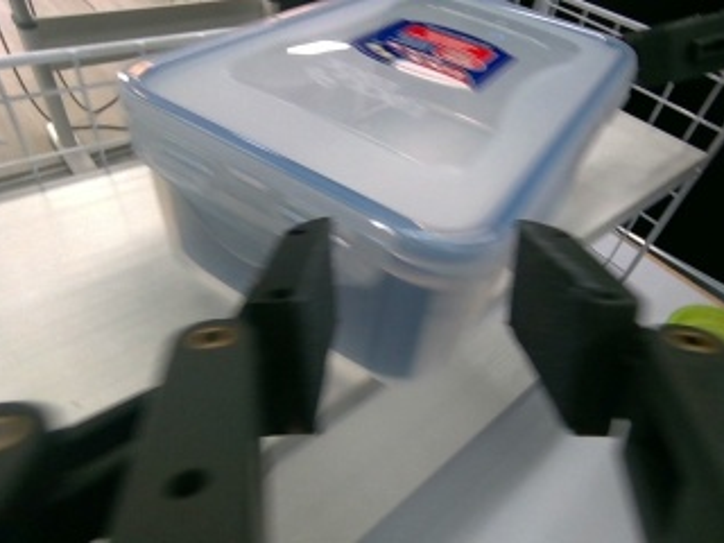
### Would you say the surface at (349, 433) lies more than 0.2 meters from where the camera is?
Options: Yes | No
Yes

